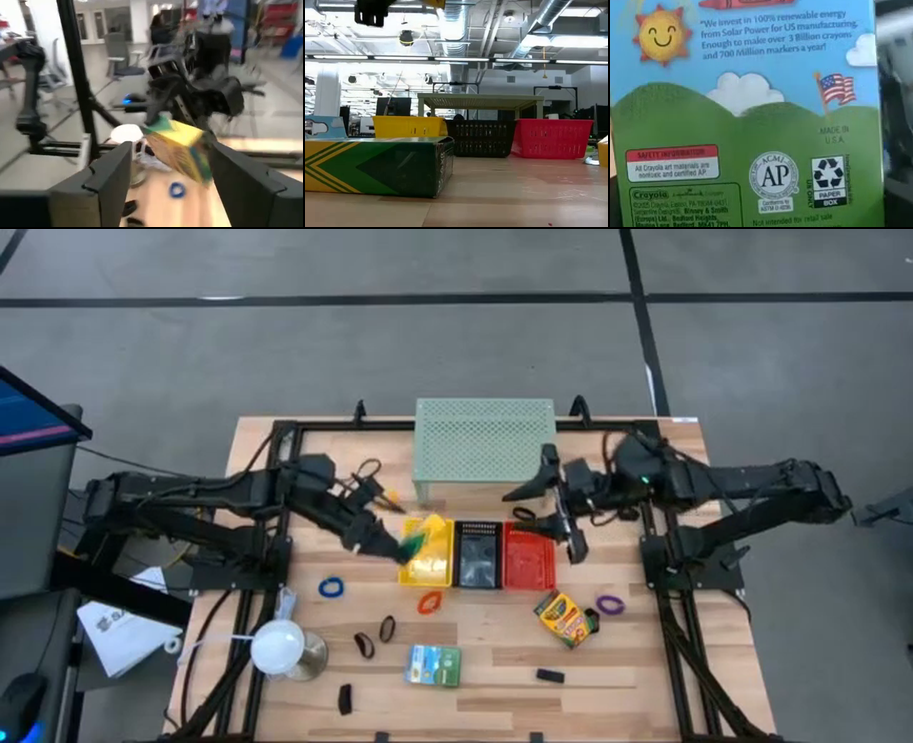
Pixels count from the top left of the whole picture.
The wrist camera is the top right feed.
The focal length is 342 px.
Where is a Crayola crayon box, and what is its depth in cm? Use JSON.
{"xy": [740, 92], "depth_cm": 8.7}
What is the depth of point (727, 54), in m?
0.09
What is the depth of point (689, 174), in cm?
8.8
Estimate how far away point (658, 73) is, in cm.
8.7
